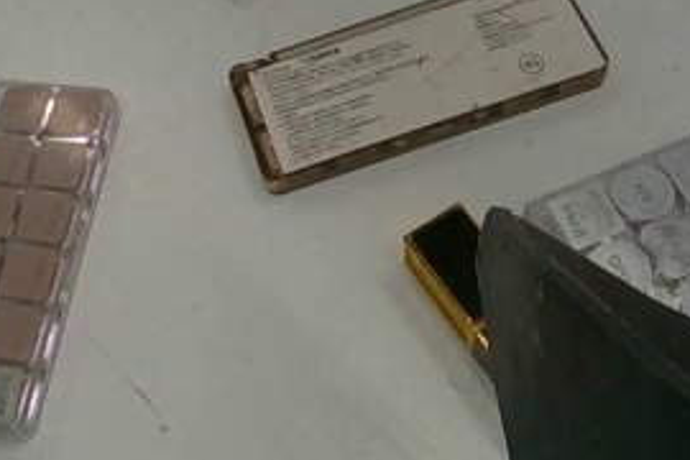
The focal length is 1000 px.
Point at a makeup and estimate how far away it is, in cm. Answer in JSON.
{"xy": [420, 80], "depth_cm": 36.0}
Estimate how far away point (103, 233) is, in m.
0.359
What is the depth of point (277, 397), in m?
0.322
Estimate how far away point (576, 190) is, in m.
0.331
